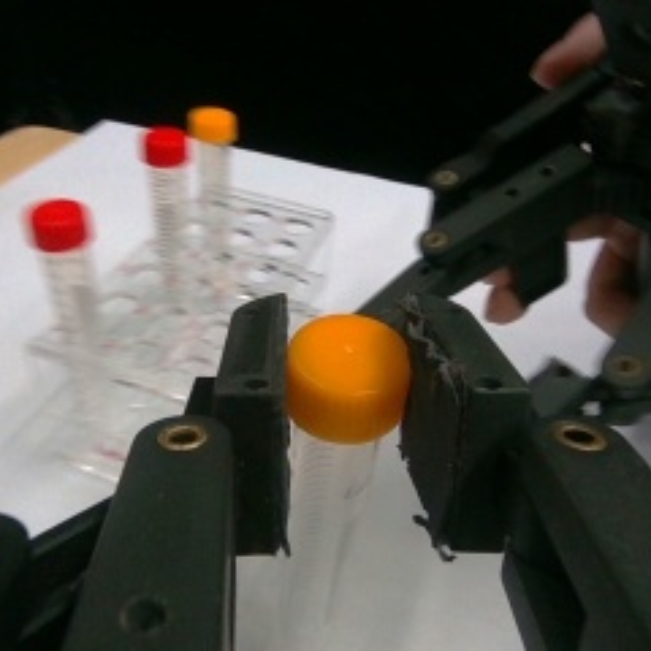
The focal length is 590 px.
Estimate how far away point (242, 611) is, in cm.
22.3
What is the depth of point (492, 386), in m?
0.077
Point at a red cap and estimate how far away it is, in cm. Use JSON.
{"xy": [61, 234], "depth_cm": 20.0}
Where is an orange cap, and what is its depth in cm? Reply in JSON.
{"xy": [348, 359], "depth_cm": 9.0}
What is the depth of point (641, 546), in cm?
5.4
